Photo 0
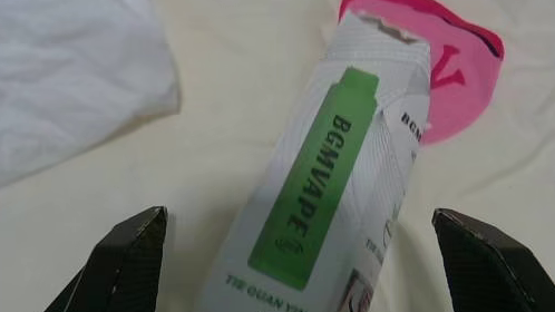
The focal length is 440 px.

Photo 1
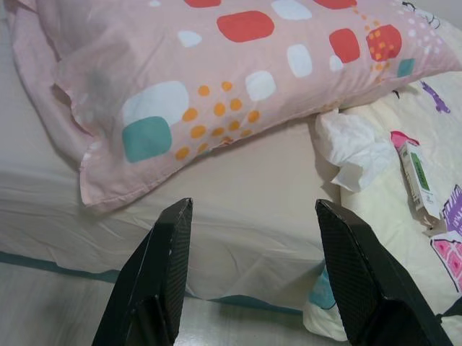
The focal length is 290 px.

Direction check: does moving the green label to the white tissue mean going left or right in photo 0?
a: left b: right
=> a
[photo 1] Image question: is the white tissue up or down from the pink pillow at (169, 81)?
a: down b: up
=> a
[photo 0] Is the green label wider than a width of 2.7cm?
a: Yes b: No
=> b
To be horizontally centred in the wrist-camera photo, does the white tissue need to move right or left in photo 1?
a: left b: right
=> a
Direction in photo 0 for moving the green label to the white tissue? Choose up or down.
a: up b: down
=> a
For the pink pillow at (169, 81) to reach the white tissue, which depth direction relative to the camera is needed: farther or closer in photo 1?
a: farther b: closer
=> a
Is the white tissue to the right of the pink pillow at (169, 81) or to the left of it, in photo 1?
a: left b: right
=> b
